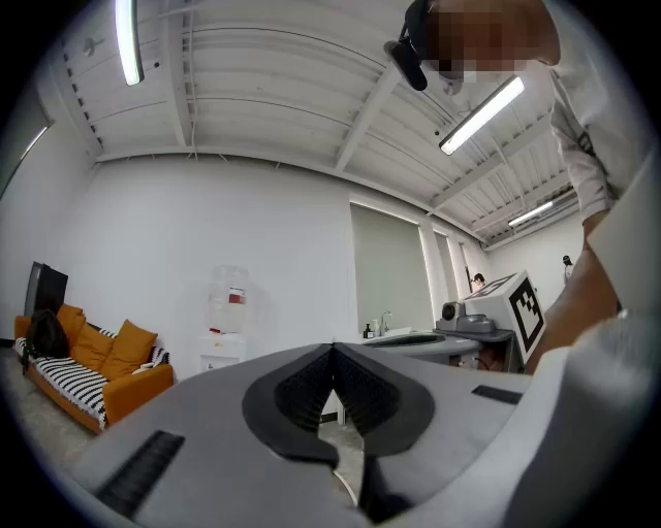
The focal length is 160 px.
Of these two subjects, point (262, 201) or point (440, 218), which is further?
point (440, 218)

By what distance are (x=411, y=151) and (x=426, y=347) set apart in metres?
2.463

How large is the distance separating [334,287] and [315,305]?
0.860 feet

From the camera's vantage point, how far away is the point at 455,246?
3016 millimetres

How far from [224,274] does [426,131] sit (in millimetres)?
2581

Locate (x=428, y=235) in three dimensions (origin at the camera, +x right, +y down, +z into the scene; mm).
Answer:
(1755, -517, 2537)

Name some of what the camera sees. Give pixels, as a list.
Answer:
- water dispenser [228,321]

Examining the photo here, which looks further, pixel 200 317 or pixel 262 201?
pixel 262 201

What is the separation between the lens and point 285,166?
181.5 cm

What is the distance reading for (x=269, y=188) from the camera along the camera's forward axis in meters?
1.616

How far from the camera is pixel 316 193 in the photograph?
183.0cm

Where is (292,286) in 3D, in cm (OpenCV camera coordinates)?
(-34.1, 19.9, 137.6)

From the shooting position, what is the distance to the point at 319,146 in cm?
170.5

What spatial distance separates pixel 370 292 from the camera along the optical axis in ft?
5.829

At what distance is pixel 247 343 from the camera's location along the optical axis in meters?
1.086

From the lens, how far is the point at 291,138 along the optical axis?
1571mm

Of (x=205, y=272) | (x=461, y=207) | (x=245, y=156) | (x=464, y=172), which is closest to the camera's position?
(x=205, y=272)

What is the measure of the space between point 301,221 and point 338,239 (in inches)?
17.84
